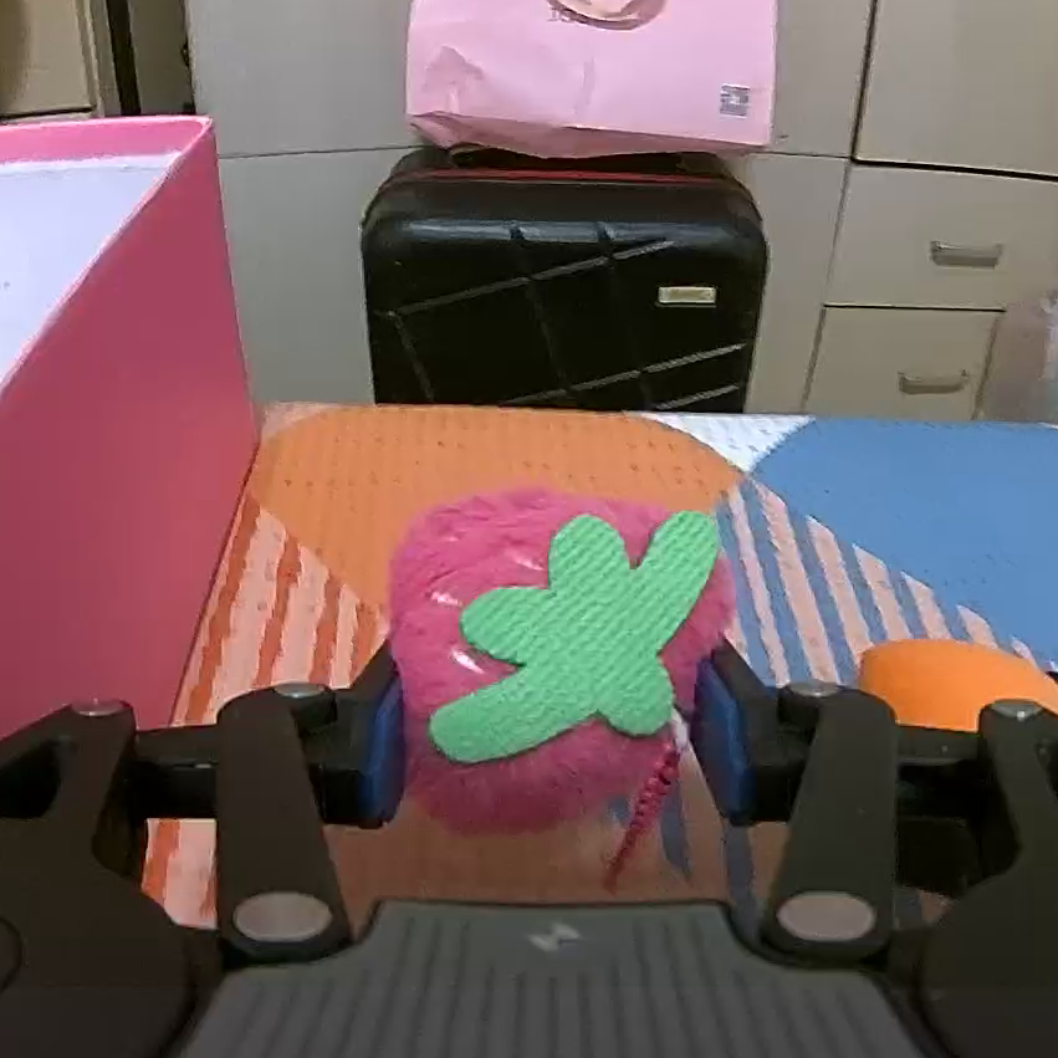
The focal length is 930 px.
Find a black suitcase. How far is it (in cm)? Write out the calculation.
Position in the image: (563, 286)
Endpoints: (362, 272), (766, 283)
Size in pixels = sqrt((766 - 362)^2 + (283 - 272)^2) = 404 px
Physical size ≈ 34.9 cm
Distance from the camera = focal length * physical size / size in pixels = 930 * 34.9 / 404 = 80.3 cm
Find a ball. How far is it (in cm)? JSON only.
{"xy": [950, 685], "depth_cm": 15.8}
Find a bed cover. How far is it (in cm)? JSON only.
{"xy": [971, 510], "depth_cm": 28.3}
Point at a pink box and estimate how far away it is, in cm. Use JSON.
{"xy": [115, 461], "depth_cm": 17.5}
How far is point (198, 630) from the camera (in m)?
0.231
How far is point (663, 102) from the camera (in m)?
0.752
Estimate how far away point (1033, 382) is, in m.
1.044
